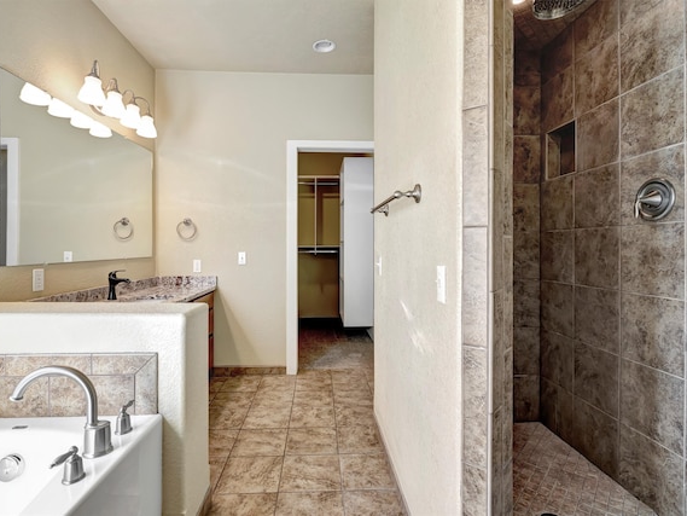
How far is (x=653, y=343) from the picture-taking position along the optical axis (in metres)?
1.54

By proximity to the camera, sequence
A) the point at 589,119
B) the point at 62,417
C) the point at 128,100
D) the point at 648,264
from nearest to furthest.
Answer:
the point at 62,417 < the point at 648,264 < the point at 589,119 < the point at 128,100

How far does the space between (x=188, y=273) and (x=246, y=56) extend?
6.35 feet

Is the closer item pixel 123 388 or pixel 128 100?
pixel 123 388

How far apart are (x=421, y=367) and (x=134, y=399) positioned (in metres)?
1.06

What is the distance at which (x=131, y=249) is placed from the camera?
2.71 m

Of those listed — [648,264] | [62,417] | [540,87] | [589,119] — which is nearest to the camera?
[62,417]

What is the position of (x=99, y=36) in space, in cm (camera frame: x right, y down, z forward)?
(-167, -151, 235)

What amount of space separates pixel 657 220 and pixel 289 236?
247 centimetres

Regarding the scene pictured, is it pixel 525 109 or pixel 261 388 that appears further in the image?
pixel 261 388

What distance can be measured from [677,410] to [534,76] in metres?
1.94

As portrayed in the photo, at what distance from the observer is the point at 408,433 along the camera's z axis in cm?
151

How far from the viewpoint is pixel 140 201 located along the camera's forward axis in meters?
2.86

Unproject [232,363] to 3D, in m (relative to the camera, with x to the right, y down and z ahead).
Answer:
(-1.03, 0.97, 3.21)

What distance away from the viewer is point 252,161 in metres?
3.19

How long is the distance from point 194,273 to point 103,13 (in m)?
2.01

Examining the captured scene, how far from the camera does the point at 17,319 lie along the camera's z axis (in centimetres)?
124

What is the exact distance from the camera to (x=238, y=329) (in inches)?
126

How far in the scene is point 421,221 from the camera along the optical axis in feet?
4.29

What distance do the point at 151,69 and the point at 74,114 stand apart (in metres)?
1.24

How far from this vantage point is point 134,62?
109 inches

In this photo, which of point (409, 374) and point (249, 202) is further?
point (249, 202)

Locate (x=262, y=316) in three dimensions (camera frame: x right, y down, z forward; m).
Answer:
(-0.75, 0.54, 3.23)
